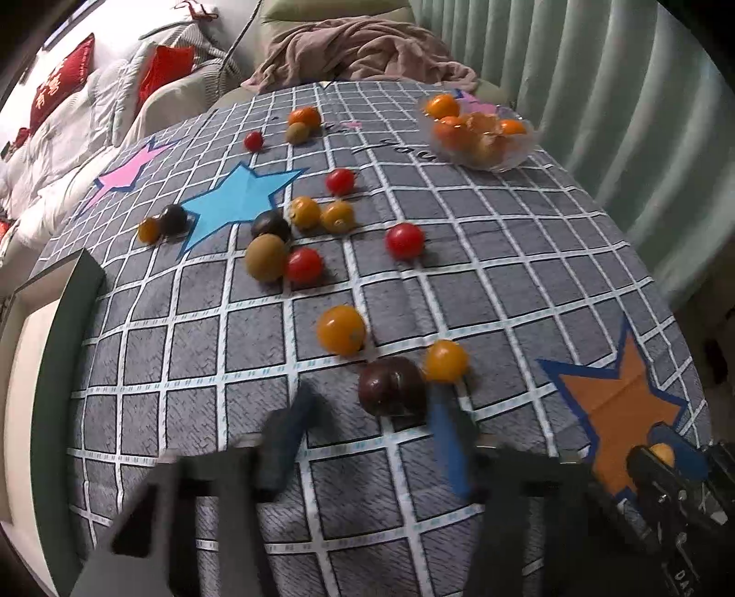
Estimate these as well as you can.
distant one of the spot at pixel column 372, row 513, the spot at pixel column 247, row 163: spot at pixel column 247, row 163
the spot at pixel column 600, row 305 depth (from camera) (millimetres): 154
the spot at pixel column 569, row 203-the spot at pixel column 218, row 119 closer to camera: spot at pixel column 569, row 203
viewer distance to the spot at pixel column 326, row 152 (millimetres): 244
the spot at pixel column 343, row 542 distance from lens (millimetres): 90
